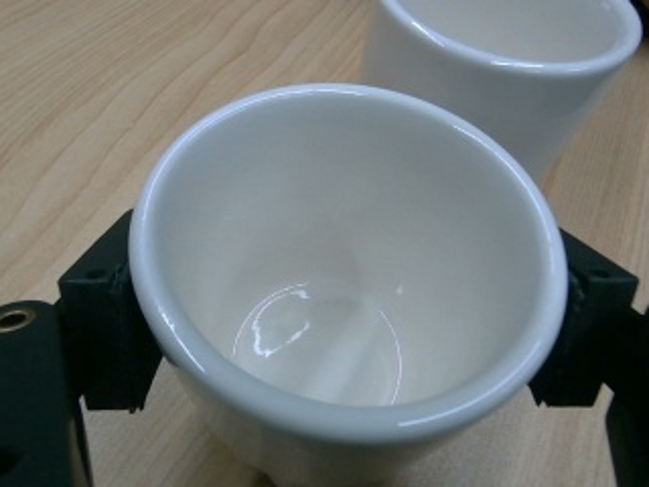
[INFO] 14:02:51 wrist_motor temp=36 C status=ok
**Question:** Could you estimate how far the little white cup located at <345, 295> is from the camera?
**Answer:** 11.2 cm

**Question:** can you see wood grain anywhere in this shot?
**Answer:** Yes, there's wood grain visible in the background.

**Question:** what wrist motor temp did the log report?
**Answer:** 36 C

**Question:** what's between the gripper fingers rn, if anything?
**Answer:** a white cup

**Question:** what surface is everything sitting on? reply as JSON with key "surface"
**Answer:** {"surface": "light wood-grain tabletop"}

**Question:** Give me the range from the camera to pixel <408, 169>.
**Answer:** 8.5 cm

